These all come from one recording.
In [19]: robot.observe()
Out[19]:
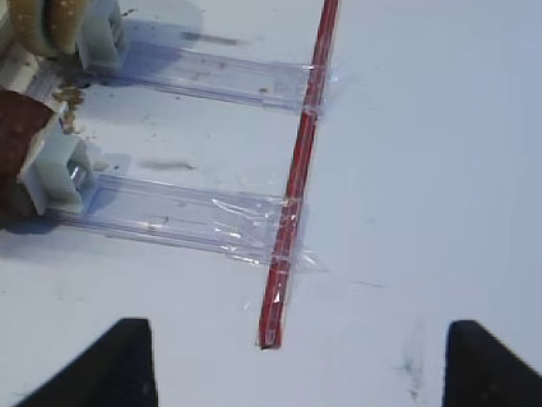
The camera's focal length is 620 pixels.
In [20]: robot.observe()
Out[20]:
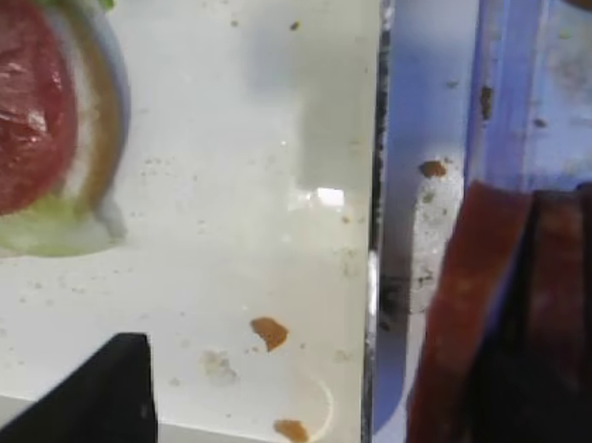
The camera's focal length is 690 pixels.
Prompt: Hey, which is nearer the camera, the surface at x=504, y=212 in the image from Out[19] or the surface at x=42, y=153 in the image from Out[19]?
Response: surface at x=42, y=153 in the image from Out[19]

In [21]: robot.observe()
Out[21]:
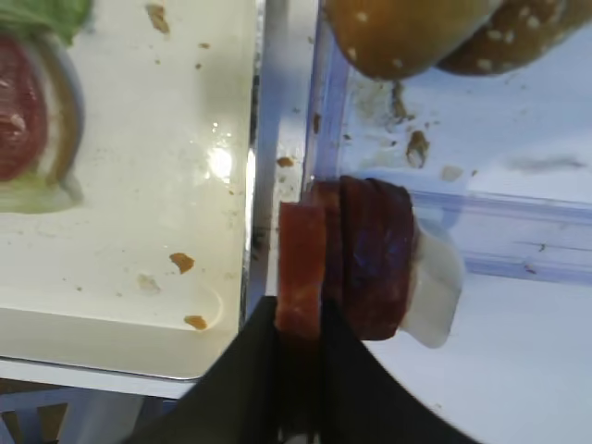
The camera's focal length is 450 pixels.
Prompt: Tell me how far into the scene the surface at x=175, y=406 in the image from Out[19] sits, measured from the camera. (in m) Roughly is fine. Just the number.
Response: 0.28

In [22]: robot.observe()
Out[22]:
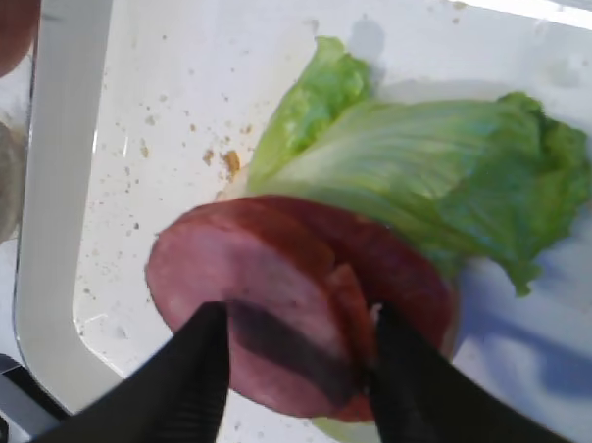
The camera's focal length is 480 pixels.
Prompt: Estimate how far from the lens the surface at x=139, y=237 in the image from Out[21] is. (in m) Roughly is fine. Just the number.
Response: 0.21

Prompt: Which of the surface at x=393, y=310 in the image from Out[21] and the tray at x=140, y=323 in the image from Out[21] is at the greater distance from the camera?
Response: tray at x=140, y=323 in the image from Out[21]

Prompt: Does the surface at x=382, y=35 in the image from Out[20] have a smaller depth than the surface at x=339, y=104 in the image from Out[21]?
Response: Yes.

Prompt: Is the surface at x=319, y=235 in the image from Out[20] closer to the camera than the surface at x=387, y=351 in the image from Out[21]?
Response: Yes.

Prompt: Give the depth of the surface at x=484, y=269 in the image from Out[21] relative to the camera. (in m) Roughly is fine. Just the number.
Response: 0.21

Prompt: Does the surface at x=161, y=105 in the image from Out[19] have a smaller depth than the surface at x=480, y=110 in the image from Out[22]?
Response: No.

